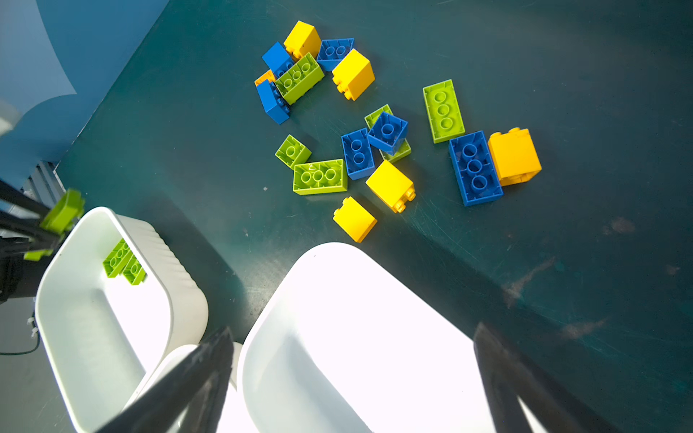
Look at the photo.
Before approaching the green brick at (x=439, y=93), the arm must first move 106 mm right and 65 mm up.
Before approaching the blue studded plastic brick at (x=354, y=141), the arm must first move 10 mm right and 18 mm up.
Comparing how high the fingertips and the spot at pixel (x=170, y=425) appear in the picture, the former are higher.
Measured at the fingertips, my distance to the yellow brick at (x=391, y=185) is 174 mm.
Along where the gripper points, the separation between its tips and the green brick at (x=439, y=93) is 235 mm.
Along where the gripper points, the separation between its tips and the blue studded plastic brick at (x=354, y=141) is 219 mm.
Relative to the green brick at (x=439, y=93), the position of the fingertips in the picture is lower.
